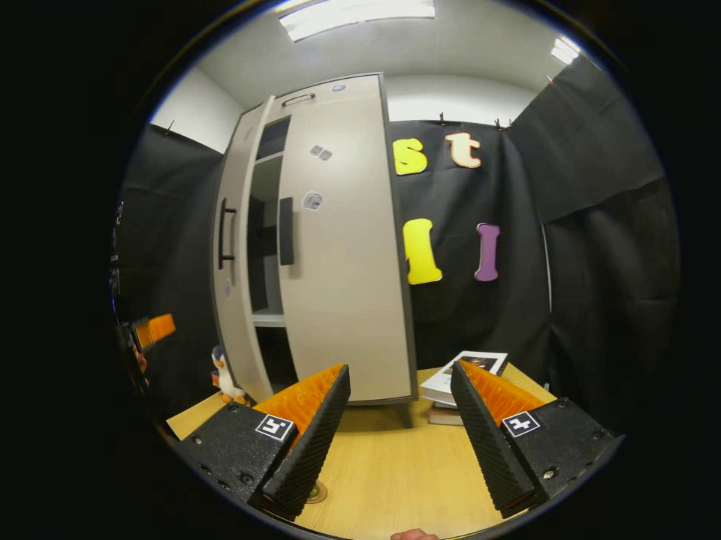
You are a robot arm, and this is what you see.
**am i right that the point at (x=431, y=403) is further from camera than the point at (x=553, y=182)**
No.

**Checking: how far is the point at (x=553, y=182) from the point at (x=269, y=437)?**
1190 mm.

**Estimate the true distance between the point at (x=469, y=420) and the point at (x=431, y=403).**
516 mm.

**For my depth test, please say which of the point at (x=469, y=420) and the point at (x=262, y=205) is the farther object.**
The point at (x=262, y=205).

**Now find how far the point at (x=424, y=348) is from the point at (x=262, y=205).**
967 mm.

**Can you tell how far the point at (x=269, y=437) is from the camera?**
56 mm.

